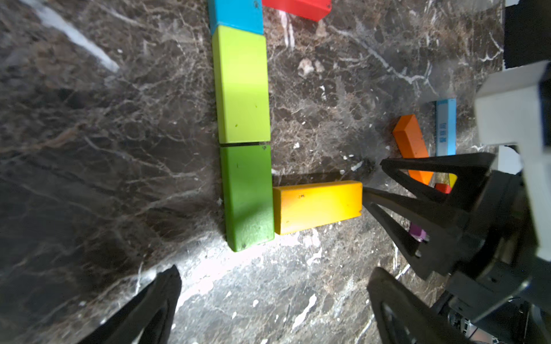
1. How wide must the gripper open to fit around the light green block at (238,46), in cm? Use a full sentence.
The real width of the light green block at (238,46) is roughly 3.2 centimeters.
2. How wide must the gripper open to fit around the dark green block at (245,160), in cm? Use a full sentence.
The real width of the dark green block at (245,160) is roughly 3.1 centimeters.
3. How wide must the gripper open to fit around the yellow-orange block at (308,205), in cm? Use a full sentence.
The real width of the yellow-orange block at (308,205) is roughly 3.1 centimeters.
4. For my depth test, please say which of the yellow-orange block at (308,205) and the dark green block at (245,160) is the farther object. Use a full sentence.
Of the pair the yellow-orange block at (308,205) and the dark green block at (245,160), the one farther out is the yellow-orange block.
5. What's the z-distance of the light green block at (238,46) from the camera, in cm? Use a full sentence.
The distance from the camera to the light green block at (238,46) is 11.1 centimeters.
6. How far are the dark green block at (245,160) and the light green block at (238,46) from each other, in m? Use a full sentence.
Taking depth into account, the dark green block at (245,160) and the light green block at (238,46) are 0.062 meters apart.
